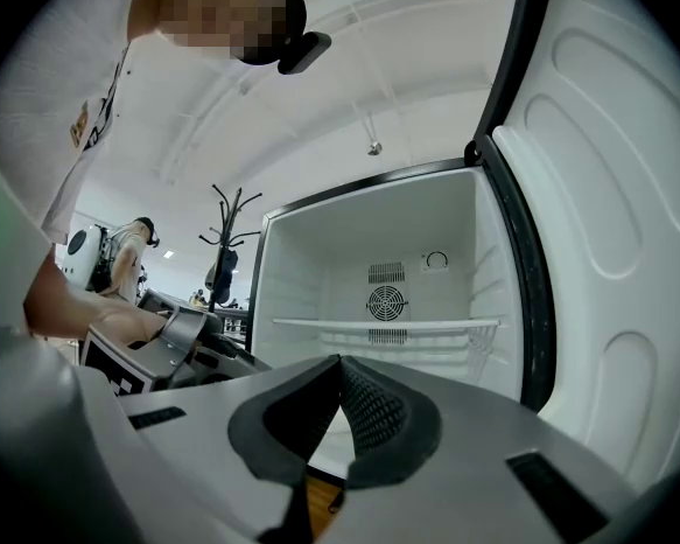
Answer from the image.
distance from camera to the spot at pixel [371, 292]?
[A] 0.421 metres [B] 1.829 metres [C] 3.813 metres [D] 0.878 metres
A

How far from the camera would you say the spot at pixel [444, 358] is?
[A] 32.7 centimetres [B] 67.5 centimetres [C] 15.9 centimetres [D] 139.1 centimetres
A

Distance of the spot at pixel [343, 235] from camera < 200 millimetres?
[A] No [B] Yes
A

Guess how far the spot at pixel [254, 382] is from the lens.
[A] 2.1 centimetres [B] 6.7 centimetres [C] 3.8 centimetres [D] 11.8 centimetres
B

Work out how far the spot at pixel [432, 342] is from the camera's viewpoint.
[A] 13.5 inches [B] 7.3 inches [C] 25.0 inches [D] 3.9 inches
A

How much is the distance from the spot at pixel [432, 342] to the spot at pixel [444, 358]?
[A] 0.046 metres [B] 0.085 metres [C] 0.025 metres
A

